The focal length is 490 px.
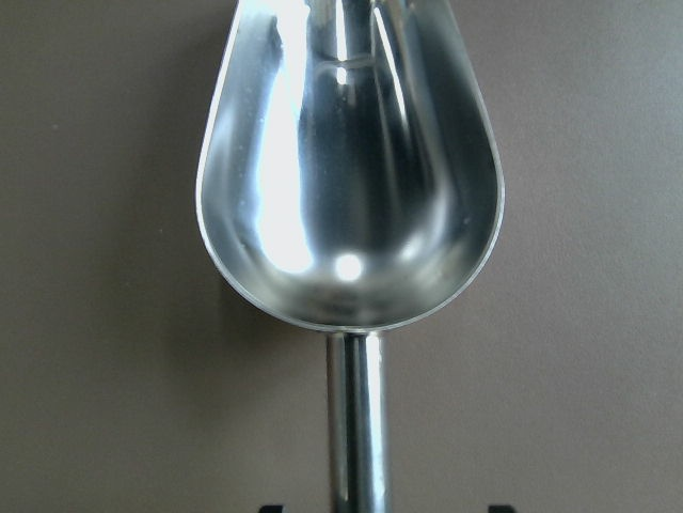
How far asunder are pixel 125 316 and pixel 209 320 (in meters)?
0.034

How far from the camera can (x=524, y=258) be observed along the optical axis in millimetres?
198

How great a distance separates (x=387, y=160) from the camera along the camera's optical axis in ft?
0.590

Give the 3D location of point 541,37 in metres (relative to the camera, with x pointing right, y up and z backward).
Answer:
(0.083, 0.090, -0.205)

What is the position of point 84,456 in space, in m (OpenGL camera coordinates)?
(-0.101, -0.079, -0.192)

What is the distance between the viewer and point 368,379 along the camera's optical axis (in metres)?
0.149

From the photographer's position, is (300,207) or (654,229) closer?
(300,207)

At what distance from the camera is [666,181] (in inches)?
7.90

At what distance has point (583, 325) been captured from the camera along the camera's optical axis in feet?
0.643

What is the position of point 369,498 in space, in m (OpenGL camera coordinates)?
(0.008, -0.070, -0.143)

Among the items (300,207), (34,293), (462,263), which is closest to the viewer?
(462,263)

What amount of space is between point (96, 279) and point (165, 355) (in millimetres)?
41

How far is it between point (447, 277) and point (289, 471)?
0.330ft

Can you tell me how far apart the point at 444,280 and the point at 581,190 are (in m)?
0.085

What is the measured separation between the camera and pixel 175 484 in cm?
19.1

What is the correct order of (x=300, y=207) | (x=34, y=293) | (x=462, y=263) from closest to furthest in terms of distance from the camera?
1. (x=462, y=263)
2. (x=300, y=207)
3. (x=34, y=293)

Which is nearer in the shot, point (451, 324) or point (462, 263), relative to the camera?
point (462, 263)

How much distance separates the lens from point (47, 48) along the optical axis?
0.672ft

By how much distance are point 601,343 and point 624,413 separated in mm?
28

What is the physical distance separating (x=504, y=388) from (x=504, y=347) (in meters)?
0.016

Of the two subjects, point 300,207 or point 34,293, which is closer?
point 300,207

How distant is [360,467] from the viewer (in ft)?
0.473

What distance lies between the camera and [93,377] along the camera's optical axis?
0.194m
